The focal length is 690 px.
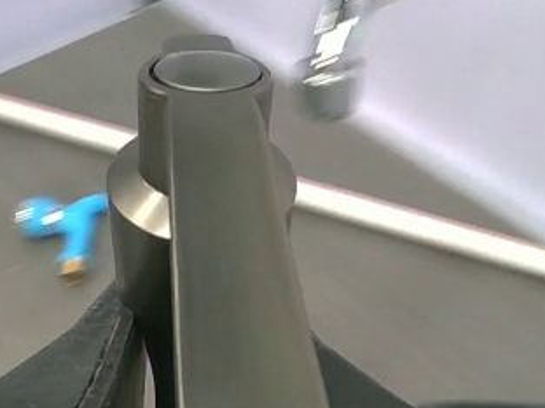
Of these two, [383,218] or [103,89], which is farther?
[103,89]

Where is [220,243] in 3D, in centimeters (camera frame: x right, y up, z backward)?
(-0.7, -0.5, -8.9)

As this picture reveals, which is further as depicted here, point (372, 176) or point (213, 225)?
point (372, 176)

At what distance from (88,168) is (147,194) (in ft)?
2.128

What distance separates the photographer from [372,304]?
0.631 m

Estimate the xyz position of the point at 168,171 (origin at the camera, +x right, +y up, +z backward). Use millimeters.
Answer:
(-16, 5, -102)

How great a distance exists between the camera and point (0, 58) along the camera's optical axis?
906 millimetres

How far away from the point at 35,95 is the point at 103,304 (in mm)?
753

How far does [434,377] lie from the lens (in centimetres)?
58.3

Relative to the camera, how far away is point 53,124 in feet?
2.490

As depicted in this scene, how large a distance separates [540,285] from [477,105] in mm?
196

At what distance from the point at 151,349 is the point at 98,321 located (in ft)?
0.037

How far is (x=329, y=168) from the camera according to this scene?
0.762 meters

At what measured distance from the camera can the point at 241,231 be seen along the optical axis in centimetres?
9.1

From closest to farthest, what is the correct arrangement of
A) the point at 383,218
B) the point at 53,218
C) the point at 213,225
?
the point at 213,225
the point at 53,218
the point at 383,218

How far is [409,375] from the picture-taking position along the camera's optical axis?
58.2cm

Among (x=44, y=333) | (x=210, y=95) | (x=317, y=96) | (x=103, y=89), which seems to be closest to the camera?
(x=210, y=95)

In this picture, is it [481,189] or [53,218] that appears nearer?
[53,218]

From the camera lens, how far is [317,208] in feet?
2.328

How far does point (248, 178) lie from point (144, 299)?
31 millimetres

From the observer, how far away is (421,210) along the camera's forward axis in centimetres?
72.6

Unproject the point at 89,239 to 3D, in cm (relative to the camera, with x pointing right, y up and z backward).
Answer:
(-17.6, -3.5, -64.7)
